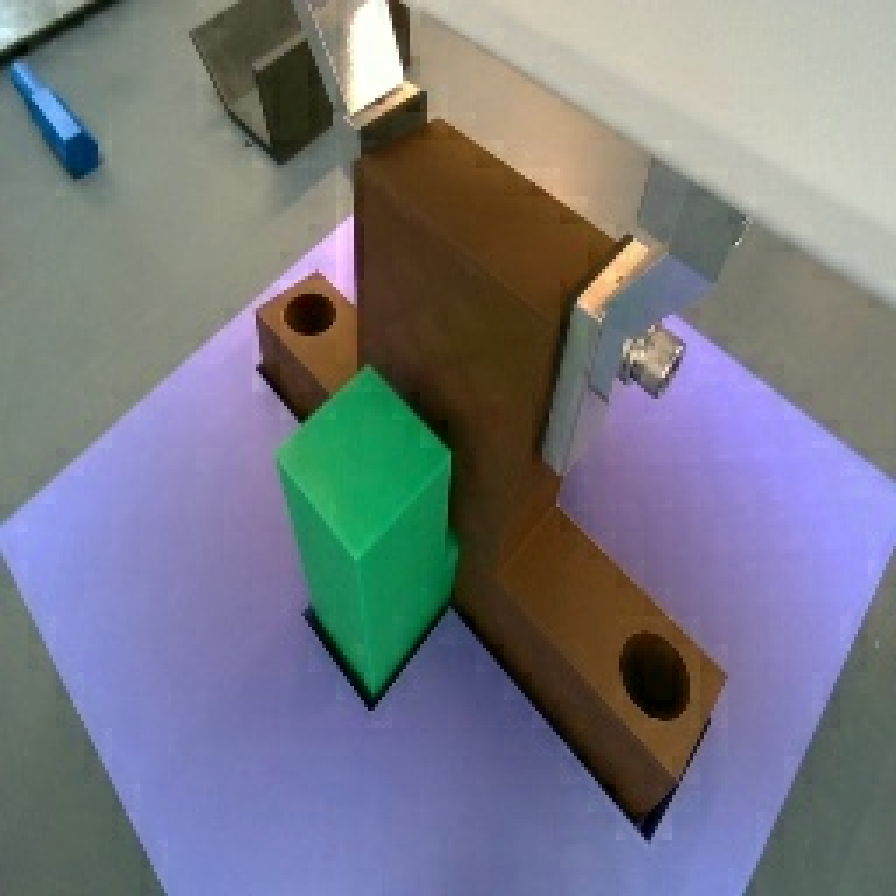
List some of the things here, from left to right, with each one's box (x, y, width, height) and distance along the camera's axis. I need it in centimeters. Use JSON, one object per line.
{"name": "purple square board", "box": [0, 304, 896, 592], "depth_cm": 18.4}
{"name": "blue plastic peg", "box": [10, 63, 88, 115], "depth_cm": 34.9}
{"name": "gray metal bracket", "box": [189, 0, 221, 161], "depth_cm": 38.0}
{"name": "green block", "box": [276, 368, 182, 328], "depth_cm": 12.7}
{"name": "gray metal bracket", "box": [294, 0, 133, 158], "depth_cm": 13.4}
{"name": "gray metal bracket", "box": [542, 161, 207, 315], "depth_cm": 10.7}

